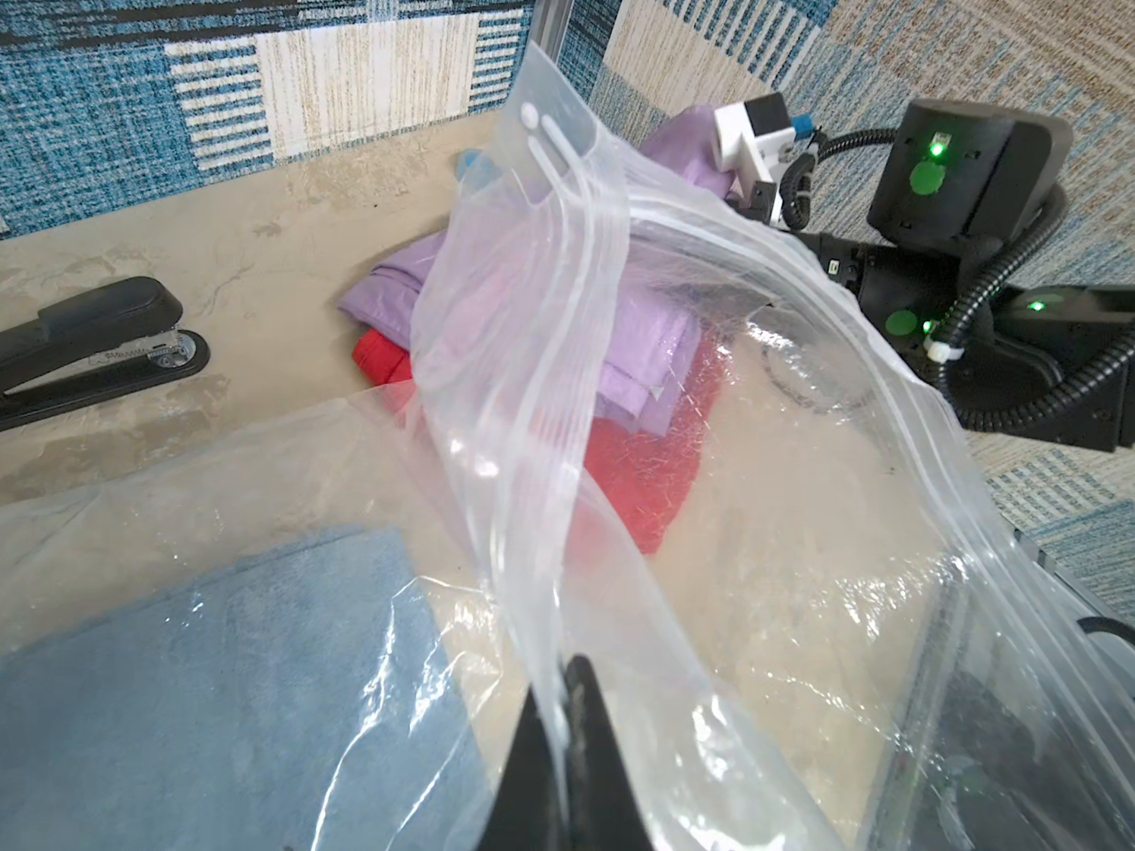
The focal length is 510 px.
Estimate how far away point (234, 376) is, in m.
0.383
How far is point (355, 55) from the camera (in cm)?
50.9
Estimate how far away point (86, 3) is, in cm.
34.5
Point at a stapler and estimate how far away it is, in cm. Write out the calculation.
Location: (41, 355)
Opposite edges: (28, 322), (55, 415)
Size in pixels = sqrt((55 - 28)^2 + (415 - 322)^2) = 97 px
True size ≈ 6.1 cm
Distance from the camera = focal length * true size / size in pixels = 510 * 6.1 / 97 = 32.1 cm
